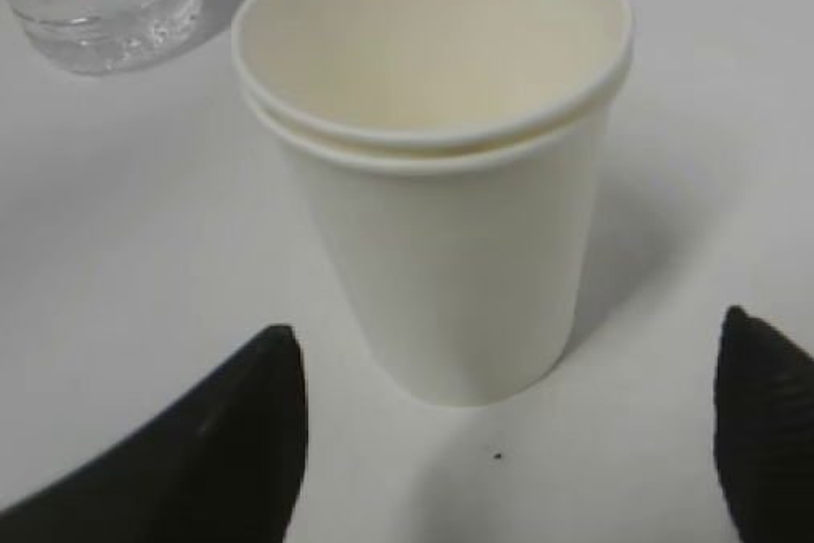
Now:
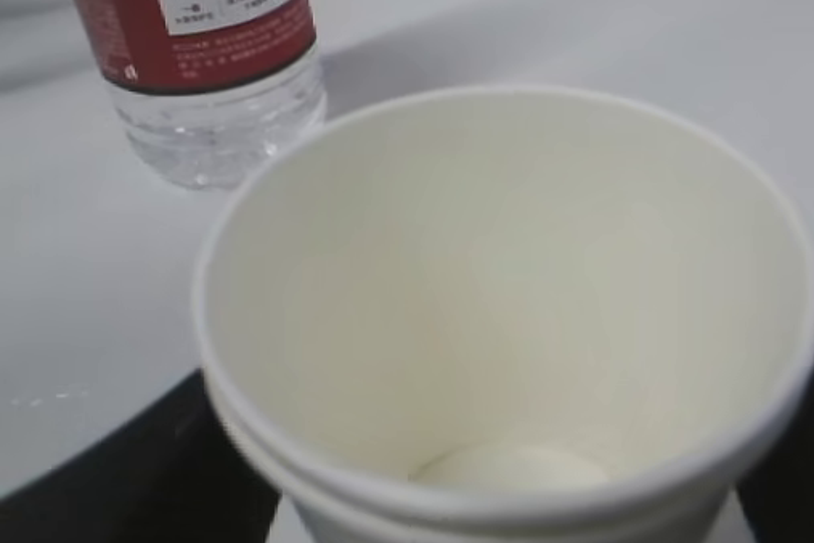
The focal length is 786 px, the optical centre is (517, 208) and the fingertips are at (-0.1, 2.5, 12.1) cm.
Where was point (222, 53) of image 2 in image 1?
out of view
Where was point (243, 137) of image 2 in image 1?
[135, 23]
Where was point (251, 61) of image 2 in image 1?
out of view
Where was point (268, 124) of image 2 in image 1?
[154, 9]
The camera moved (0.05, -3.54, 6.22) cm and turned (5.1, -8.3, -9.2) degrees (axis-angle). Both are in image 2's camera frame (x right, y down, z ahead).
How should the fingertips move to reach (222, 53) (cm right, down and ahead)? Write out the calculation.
Match in image 1: out of view, so can't triangulate
Estimated depth: about 22.0 cm
Right of the camera = (x - centre x) * depth / focal length = (222 - 517) * 22.0 / 786 = -8.3 cm
Down from the camera = (y - centre y) * depth / focal length = (53 - 208) * 22.0 / 786 = -4.3 cm
Offset = (right, down, depth) - fingertips = (-8.3, -4.3, 22.0) - (-0.1, 2.5, 12.1) = (-8.2, -6.8, 9.9) cm
Between the fingers? no
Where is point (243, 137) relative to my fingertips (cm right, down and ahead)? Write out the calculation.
Match in image 1: (135, 23)
Lens distortion: small
With the camera's turn undone = (135, 23) rotated by (-5.1, 8.3, 9.2) degrees = (299, 58)
Shift in y = 58 - 137 = -79 px
Pixels from centre = 58 - 208 = -150 px
Depth = (focal length * move down - pixels from centre * move ahead) / shift = (786 * (-3.54) - (-150) * 6.22) / (-79) = (-2782.44 - (-933)) / (-79) = -1849.44 / (-79) = 23.4 cm
Right of the camera = (x - centre x) * depth / focal length = (243 - 517) * 23.4 / 786 = -8.2 cm
Down from the camera = (y - centre y) * depth / focal length = (137 - 208) * 23.4 / 786 = -2.1 cm
Offset = (right, down, depth) - fingertips = (-8.2, -2.1, 23.4) - (-0.1, 2.5, 12.1) = (-8.1, -4.6, 11.3) cm
Between the fingers? no
